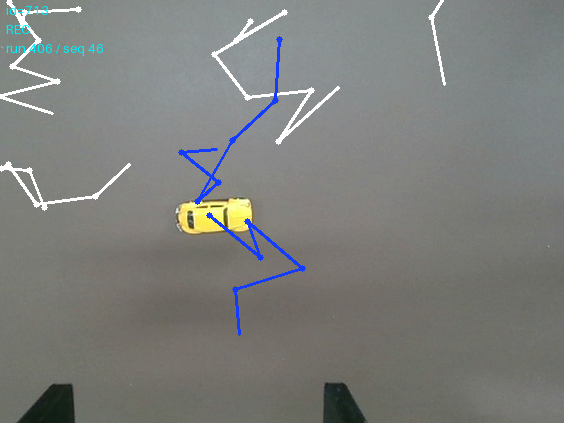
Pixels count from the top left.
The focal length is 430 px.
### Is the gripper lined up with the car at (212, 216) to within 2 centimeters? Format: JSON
{"result": false}

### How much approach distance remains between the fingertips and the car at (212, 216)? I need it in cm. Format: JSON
{"result_cm": 43.7}

